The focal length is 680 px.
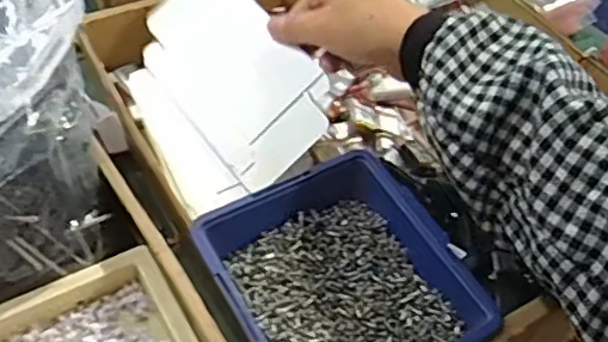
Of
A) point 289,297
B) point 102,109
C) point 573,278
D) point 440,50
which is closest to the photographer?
point 573,278

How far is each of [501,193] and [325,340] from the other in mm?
126

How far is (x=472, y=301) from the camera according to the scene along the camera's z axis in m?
0.369

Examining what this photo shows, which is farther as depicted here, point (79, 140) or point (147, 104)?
point (147, 104)

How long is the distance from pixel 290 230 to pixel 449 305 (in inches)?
4.11

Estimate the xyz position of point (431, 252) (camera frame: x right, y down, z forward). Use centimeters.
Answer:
(7.4, 4.7, 38.9)

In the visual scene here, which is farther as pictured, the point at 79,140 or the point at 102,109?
the point at 102,109

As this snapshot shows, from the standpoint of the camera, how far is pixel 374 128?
0.496 metres

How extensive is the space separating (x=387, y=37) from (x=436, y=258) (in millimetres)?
132

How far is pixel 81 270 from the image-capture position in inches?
16.31

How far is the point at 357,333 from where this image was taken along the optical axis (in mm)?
385

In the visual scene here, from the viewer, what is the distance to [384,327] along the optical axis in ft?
1.268

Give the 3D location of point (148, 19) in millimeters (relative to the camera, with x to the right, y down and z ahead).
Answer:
(-116, -114, 524)

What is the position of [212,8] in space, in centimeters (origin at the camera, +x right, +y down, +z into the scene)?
(-6.7, -12.0, 50.8)

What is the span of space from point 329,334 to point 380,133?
0.169 meters

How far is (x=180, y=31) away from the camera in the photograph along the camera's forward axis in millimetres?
513

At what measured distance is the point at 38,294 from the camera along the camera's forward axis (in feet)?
1.339

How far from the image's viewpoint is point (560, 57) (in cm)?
33.7

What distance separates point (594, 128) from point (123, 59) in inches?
13.73

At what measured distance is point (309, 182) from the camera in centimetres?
41.6

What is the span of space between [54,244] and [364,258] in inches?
6.99

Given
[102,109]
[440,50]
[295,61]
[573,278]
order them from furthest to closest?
[102,109], [295,61], [440,50], [573,278]

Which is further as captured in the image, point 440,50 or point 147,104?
point 147,104
